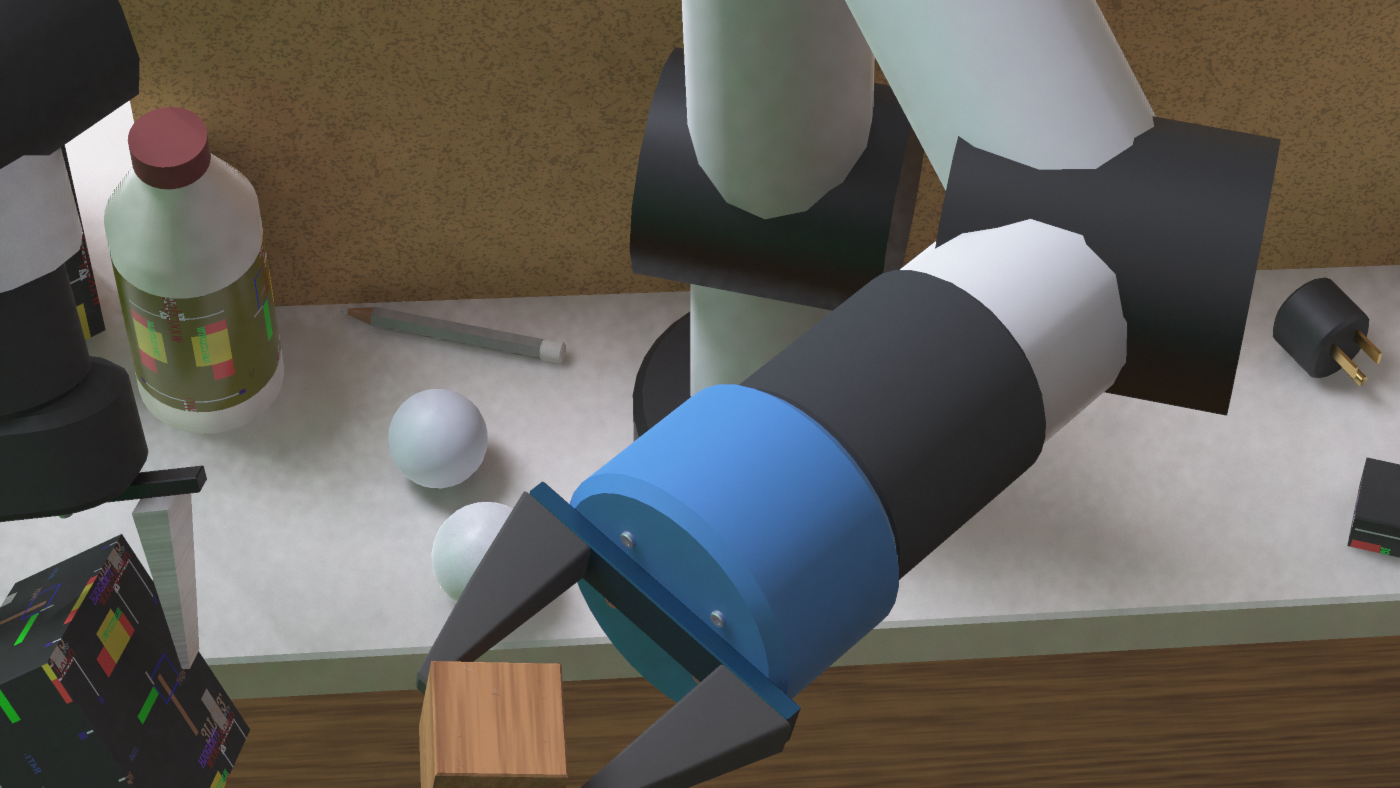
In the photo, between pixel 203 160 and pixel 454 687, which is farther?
pixel 203 160

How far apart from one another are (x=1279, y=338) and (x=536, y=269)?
308 mm

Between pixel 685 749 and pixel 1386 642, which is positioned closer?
pixel 685 749

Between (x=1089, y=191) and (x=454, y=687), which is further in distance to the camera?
(x=1089, y=191)

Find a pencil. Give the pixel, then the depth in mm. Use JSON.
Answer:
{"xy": [460, 333], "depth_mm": 1463}

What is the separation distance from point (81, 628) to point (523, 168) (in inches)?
11.89

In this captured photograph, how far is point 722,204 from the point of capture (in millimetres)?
1268

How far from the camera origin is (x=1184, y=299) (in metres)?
1.034

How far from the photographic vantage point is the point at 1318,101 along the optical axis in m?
1.408

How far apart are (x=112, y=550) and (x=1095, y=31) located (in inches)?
16.45

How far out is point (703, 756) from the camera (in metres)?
0.942

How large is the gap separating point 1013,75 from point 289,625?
469 millimetres

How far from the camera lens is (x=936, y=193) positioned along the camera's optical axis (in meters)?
1.443

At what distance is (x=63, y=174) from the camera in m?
1.167

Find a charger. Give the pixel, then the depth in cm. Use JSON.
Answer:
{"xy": [1324, 330], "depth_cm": 143.4}

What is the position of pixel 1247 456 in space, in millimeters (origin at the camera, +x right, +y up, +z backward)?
(222, -25, -1437)

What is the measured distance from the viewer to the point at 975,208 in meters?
1.041

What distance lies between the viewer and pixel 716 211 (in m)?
1.269

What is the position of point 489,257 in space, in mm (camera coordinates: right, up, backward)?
(-87, 56, -1462)
